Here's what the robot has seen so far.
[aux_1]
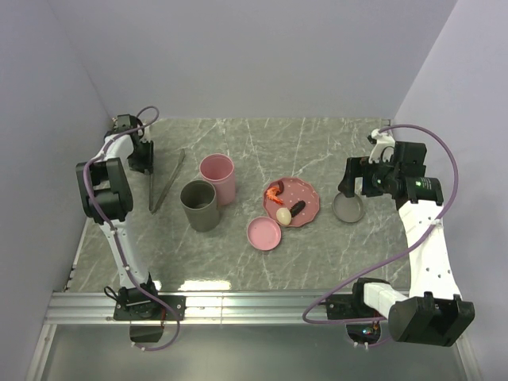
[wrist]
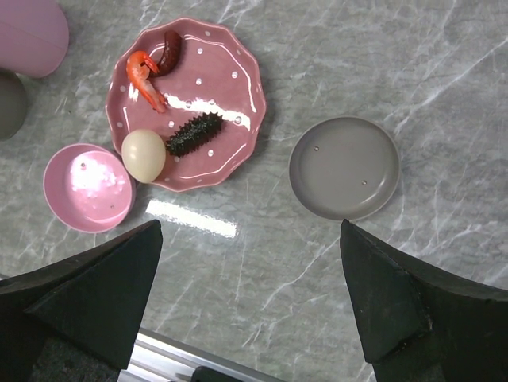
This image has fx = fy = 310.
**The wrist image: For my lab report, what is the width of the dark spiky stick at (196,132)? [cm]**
3.1

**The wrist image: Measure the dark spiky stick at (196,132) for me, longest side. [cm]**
7.2

